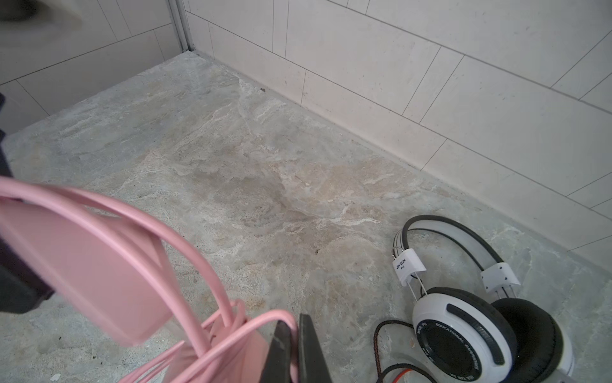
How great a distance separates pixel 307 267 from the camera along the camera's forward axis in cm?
34.1

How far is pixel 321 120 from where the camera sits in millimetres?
523

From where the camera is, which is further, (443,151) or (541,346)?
(443,151)

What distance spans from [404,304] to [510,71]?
363 mm

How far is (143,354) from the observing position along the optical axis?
26.6 centimetres

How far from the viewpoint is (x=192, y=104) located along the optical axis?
503 millimetres

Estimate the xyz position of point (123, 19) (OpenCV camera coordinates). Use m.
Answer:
(-0.409, -0.417, 0.515)

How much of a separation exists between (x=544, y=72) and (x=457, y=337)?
14.26 inches

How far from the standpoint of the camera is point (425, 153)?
470 millimetres

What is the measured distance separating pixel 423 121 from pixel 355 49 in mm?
190

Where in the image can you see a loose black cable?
[375,334]

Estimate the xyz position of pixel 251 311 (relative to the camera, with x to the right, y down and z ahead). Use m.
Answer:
(-0.060, 0.138, 0.302)

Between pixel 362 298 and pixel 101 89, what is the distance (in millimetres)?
748

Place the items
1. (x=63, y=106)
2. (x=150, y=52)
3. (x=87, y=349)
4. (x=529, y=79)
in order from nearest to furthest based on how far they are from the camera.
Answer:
(x=87, y=349)
(x=529, y=79)
(x=63, y=106)
(x=150, y=52)

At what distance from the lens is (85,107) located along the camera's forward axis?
18.20 inches

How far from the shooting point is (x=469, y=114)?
0.384 m

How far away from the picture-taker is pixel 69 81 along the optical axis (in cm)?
48.7
